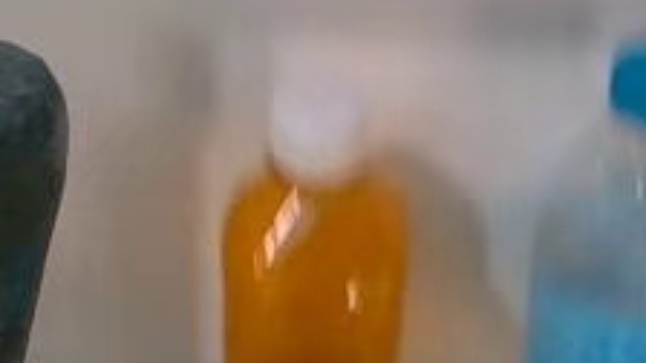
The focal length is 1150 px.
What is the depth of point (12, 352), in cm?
8.9
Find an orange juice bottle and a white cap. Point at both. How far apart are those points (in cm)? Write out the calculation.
Orange juice bottle: pixel (318, 246), depth ≈ 33.7 cm
White cap: pixel (318, 116), depth ≈ 33.0 cm
Gap across the image ≈ 3.8 cm
Depth gap = 33.7 - 33.0 = 0.7 cm
Straight-line distance = √(gap across the image² + depth gap²) = √(3.8² + 0.7²) = 3.9 cm
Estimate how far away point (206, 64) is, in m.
0.360
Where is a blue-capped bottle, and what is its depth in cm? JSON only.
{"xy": [633, 240], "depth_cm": 33.0}
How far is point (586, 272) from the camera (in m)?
0.335
